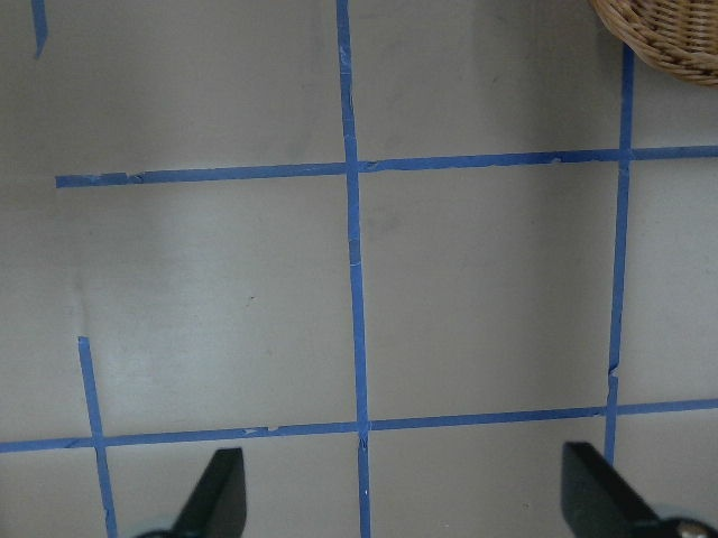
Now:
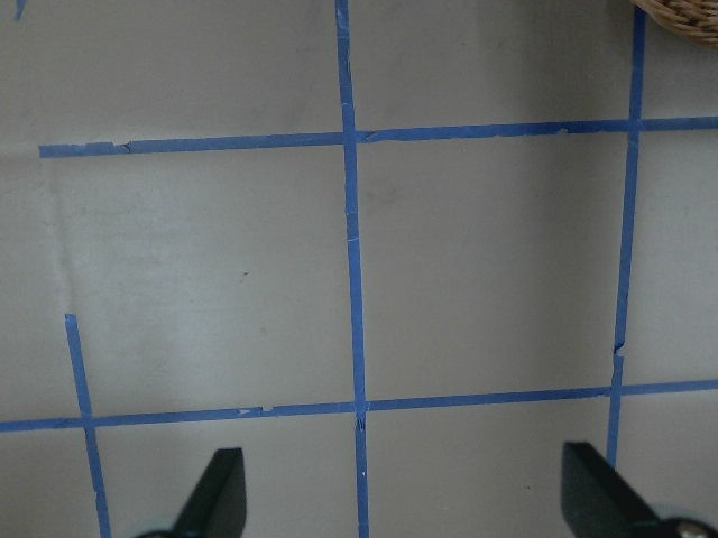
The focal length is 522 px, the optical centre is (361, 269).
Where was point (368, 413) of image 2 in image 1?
[370, 432]
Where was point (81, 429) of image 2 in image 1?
[92, 449]
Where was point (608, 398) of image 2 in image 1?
[604, 418]
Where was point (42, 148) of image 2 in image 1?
[58, 178]
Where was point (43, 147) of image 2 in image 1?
[59, 177]
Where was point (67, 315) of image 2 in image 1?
[80, 337]
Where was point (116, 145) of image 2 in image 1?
[129, 175]
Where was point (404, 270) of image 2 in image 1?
[405, 294]
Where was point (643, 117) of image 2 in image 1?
[633, 146]
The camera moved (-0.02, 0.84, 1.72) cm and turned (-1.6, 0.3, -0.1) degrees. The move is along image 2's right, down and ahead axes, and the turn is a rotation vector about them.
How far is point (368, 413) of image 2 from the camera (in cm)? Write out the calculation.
In image 1: (370, 432)
Lens distortion: small
With the camera's turn undone = (370, 432) rotated by (1.6, -0.3, 0.1) degrees = (367, 416)
Shift in y = 416 - 413 = 3 px, too small to triangulate
Depth: about 47.8 cm
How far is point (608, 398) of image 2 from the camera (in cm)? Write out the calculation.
In image 1: (604, 418)
Lens distortion: small
With the camera's turn undone = (604, 418) rotated by (1.6, -0.3, 0.1) degrees = (599, 402)
Shift in x = 599 - 608 = -9 px, too small to triangulate
Depth: about 48.5 cm
